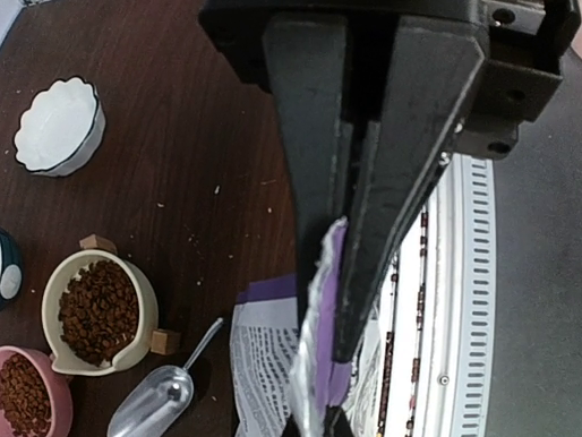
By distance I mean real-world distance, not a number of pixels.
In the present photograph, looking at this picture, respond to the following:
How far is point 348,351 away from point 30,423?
45.0cm

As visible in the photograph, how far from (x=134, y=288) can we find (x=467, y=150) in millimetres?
334

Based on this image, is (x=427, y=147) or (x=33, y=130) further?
(x=33, y=130)

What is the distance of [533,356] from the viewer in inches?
13.28

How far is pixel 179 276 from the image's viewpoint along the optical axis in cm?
39.3

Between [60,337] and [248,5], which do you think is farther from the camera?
[60,337]

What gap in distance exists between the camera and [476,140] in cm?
11.6

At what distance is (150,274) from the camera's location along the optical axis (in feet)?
1.300

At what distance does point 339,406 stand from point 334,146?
0.063m

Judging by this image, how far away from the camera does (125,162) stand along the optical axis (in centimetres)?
43.7

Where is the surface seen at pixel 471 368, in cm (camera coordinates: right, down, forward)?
(18.5, 15.5, 34.2)

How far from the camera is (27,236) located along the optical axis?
0.422 metres

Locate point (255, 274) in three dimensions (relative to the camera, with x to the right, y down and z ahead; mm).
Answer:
(-37, 57, 388)

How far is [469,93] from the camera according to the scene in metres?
0.070

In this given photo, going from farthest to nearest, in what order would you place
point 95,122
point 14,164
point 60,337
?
point 14,164 > point 95,122 > point 60,337

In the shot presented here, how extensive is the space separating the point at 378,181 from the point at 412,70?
0.024 meters

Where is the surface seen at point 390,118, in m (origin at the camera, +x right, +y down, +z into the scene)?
(0.020, -0.020, 0.074)

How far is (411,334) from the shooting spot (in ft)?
1.177

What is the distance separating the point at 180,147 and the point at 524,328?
44.3cm

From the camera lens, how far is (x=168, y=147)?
438 mm

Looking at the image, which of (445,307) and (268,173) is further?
(268,173)

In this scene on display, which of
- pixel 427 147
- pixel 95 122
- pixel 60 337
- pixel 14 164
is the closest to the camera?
pixel 427 147

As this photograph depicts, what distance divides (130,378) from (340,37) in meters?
0.404
